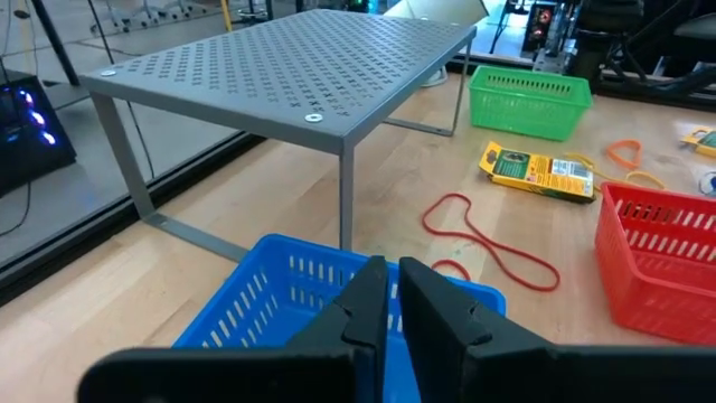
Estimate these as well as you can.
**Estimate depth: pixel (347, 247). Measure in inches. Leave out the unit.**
9.4

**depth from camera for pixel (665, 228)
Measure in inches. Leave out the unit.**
11.3

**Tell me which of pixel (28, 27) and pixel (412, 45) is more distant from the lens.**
pixel (28, 27)

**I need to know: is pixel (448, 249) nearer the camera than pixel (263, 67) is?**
nope

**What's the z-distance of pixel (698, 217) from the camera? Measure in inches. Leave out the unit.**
10.9

